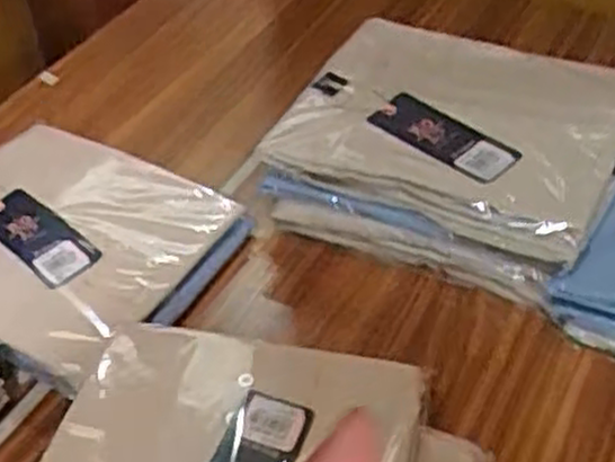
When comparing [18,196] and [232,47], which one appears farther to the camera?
[232,47]

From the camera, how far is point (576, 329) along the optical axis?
64.2 centimetres

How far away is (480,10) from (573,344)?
48.4 cm

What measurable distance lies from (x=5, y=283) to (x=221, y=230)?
0.171 m

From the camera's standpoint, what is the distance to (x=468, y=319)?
0.676m

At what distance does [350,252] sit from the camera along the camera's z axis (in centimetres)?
71.2

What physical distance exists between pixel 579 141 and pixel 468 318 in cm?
16.0

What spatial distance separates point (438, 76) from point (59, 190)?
1.076 feet

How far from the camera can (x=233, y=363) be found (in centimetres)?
56.3

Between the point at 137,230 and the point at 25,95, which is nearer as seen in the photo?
the point at 137,230

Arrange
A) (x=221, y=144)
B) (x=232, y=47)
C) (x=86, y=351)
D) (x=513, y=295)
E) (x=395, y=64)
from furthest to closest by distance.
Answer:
(x=232, y=47)
(x=221, y=144)
(x=395, y=64)
(x=513, y=295)
(x=86, y=351)

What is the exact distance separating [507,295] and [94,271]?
314mm

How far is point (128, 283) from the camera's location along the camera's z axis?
2.140ft

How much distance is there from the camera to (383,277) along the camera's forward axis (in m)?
0.694

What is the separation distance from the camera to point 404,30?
2.518 feet

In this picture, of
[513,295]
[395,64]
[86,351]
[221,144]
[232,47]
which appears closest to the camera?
[86,351]

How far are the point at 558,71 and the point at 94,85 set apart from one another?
482 millimetres

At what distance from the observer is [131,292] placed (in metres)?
0.645

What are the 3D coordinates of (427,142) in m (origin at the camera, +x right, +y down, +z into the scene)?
(0.090, -0.067, 0.664)

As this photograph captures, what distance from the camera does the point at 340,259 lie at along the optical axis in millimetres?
713

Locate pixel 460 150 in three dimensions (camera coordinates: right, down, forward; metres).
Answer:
(0.113, -0.060, 0.656)

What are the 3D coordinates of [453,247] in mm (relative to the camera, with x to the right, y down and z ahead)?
(109, 12, 663)

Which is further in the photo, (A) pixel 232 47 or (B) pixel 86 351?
(A) pixel 232 47
